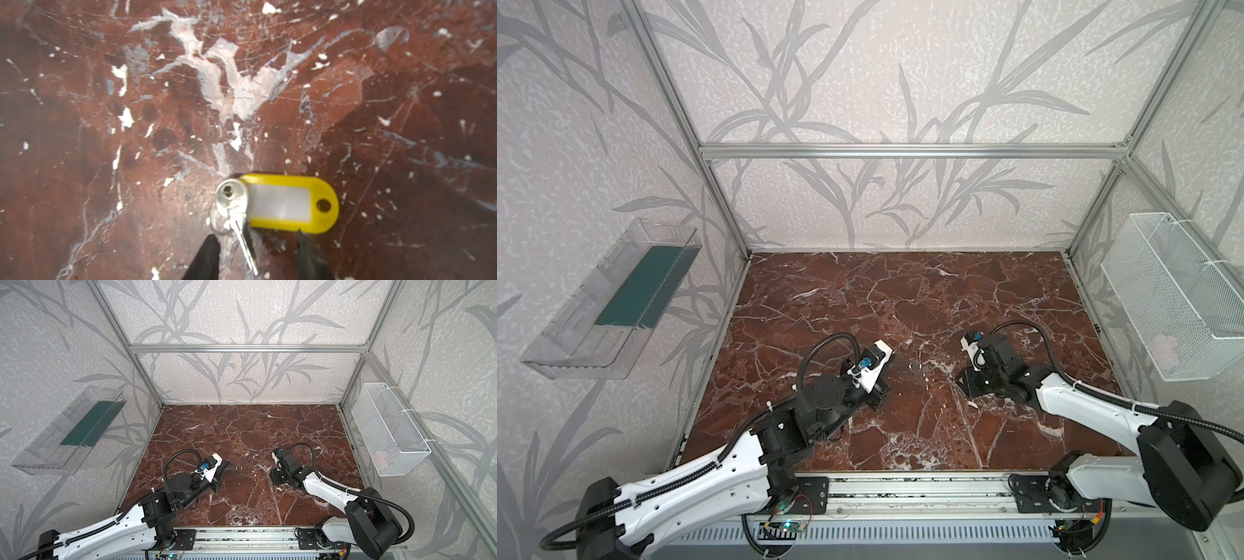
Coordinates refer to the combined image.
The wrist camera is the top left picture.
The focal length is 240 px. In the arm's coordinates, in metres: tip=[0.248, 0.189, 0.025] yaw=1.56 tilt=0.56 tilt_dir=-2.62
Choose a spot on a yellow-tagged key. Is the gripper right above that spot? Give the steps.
Yellow-tagged key: pixel (289, 202)
Where the gripper would land: (261, 228)
Gap right in the image ≈ 0.012 m
Gap up in the image ≈ 0.012 m
Image right, in the arm's axes = (cos(yaw), sin(yaw)) = (cos(1.56), sin(1.56)) = (0.011, 1.000)
Image up, in the arm's axes = (-sin(yaw), cos(yaw)) = (-1.000, 0.011)
Move = gap right * image right + gap up * image up = 0.012 * (0.011, 1.000) + 0.012 * (-1.000, 0.011) = (-0.012, 0.012) m
Target = tip + move = (0.248, 0.189) + (-0.012, 0.012) = (0.236, 0.201) m
Distance to move = sqrt((-0.012)^2 + 0.012^2) = 0.017 m
Lined up (within 0.02 m)? 0.017 < 0.02, so yes
